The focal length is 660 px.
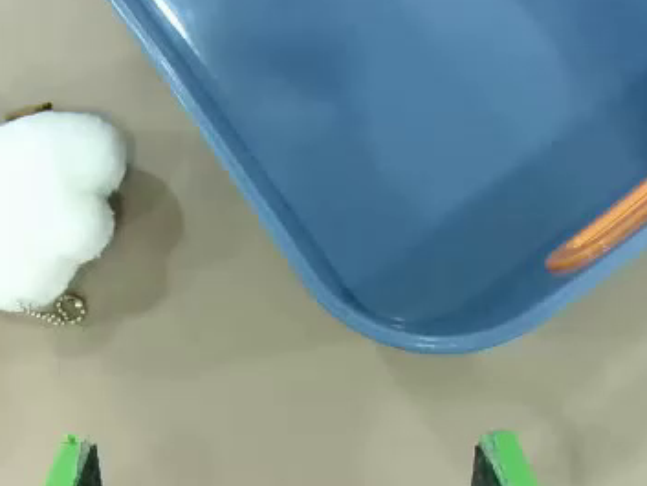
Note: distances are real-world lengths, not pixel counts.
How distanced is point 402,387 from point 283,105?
0.376 ft

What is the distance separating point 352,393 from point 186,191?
100mm

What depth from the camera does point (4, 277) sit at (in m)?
0.215

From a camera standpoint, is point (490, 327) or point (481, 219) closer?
point (490, 327)

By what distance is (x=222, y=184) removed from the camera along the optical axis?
0.828 feet

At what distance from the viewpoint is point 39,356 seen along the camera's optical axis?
0.806 feet

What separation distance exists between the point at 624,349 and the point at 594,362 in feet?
0.043

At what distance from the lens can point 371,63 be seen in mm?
252

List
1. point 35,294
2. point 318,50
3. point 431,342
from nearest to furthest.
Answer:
point 431,342 → point 35,294 → point 318,50

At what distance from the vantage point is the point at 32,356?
0.806 ft

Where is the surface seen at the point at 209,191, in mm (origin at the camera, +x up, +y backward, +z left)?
(20, -253, 43)

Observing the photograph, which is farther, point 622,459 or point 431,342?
point 622,459

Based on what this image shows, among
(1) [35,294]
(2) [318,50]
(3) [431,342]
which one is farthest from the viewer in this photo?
(2) [318,50]

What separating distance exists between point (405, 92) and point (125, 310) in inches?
5.37

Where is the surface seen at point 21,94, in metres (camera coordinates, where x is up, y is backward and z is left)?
(0.066, -0.265, 0.131)

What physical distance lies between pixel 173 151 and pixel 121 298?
0.061 meters

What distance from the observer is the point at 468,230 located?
0.785 ft

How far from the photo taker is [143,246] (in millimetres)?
250

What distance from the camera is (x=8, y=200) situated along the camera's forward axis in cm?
21.4

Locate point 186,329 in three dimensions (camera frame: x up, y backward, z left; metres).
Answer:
(-0.032, -0.244, 0.051)

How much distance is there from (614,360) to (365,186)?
11.6 cm

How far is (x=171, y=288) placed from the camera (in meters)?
0.247

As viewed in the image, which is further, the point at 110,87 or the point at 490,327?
the point at 110,87
